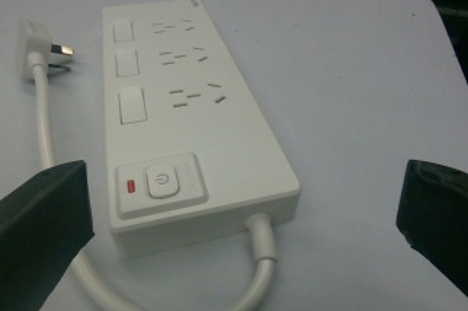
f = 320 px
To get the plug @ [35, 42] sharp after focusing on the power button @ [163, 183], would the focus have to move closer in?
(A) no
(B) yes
A
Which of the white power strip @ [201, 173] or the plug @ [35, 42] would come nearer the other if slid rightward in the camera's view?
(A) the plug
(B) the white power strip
A
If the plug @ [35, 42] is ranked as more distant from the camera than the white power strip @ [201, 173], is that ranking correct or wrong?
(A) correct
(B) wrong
A
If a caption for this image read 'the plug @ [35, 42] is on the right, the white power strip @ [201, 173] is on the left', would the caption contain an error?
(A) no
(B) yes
B
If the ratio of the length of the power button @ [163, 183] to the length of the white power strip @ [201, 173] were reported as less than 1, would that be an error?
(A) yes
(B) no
B
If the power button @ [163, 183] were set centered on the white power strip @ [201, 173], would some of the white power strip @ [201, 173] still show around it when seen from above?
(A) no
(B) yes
B
